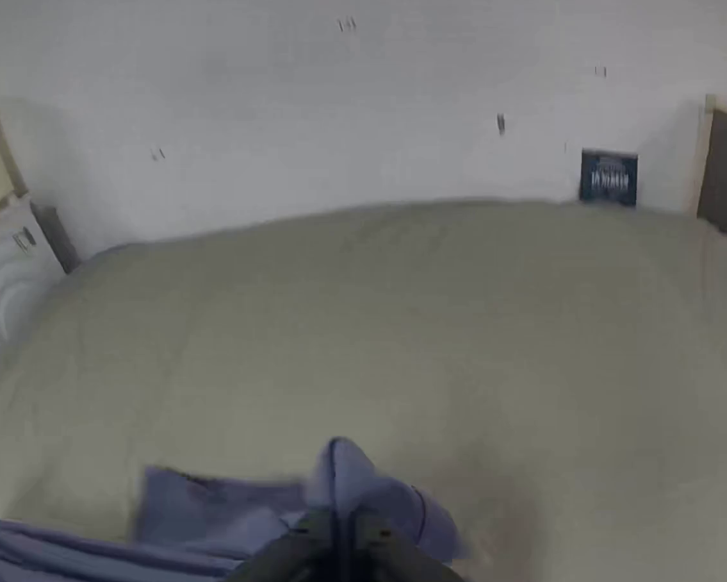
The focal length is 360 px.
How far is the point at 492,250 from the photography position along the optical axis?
2.117ft

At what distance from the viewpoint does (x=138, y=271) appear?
87.9 cm

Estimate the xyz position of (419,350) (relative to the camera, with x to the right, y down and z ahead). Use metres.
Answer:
(0.072, 0.075, 0.456)

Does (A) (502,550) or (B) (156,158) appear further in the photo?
(B) (156,158)

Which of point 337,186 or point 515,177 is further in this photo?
point 337,186

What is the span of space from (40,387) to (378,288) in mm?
703

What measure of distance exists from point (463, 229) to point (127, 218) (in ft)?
3.642

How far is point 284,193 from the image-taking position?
3.310 ft

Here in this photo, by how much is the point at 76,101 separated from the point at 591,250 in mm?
1497

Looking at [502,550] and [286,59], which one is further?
[286,59]

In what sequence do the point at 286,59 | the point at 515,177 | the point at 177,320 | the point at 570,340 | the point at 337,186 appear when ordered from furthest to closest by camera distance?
the point at 337,186
the point at 515,177
the point at 286,59
the point at 177,320
the point at 570,340

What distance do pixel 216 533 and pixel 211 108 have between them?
3.290 feet

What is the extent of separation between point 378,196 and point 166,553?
91.3 cm

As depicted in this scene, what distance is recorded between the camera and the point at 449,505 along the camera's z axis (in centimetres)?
28.4

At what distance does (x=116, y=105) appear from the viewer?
0.882 metres

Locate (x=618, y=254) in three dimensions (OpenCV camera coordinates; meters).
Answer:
(0.478, -0.088, 0.583)

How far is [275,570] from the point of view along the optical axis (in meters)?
0.063

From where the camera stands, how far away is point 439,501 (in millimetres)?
289

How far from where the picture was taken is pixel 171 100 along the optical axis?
874 mm

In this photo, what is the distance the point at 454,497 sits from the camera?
0.290 meters

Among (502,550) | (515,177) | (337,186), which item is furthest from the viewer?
(337,186)

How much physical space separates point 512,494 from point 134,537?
0.399 metres

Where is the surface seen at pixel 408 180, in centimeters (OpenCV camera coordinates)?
(11.8, -29.4, 93.9)
